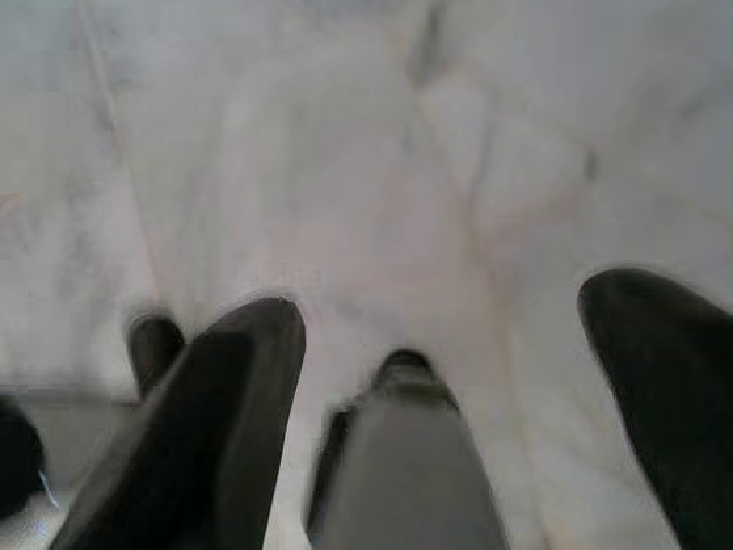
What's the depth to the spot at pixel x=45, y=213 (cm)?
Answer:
66.4 cm.
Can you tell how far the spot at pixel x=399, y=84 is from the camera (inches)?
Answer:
24.6 in.
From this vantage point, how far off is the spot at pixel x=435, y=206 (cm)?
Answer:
62.2 cm.
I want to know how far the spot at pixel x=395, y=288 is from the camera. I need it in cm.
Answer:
62.5 cm.
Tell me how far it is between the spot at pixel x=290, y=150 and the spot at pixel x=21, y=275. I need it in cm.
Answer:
37.9 cm.
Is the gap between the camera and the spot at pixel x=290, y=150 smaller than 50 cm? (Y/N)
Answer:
N.
